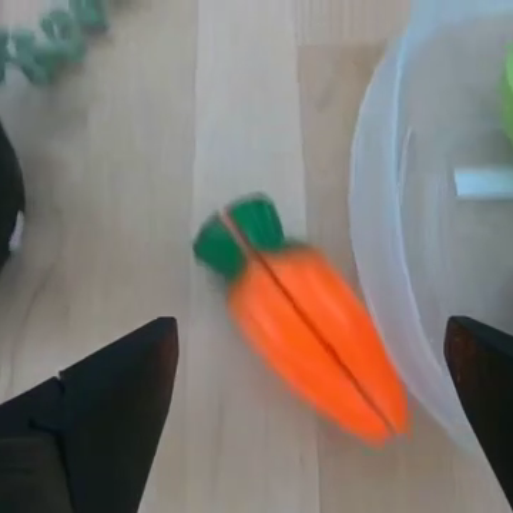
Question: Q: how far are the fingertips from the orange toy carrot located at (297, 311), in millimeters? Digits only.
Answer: 32

